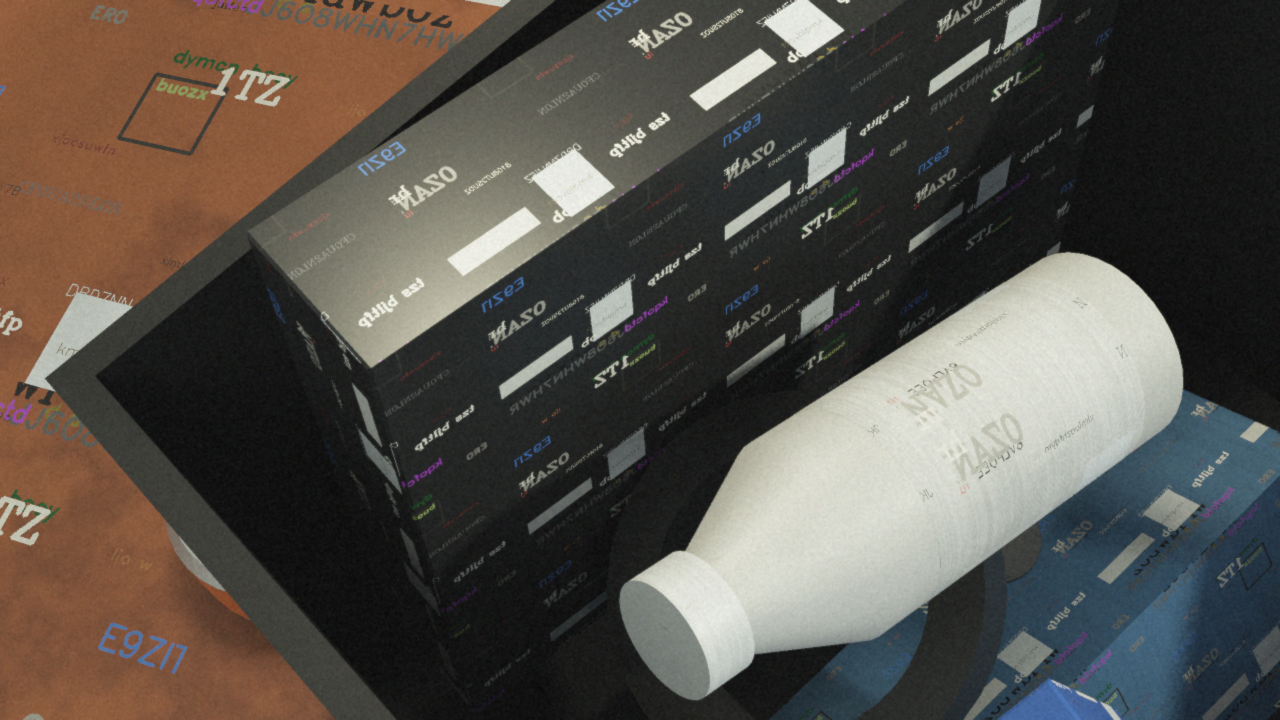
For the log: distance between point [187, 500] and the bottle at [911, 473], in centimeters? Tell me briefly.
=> Straight line: 16.4 centimetres.
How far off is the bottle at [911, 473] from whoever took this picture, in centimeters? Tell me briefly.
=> It's about 42.1 centimetres away.
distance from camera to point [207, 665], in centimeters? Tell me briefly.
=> 66.1 centimetres, roughly.
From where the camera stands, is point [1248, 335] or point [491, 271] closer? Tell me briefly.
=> Point [491, 271] is nearer the lens.
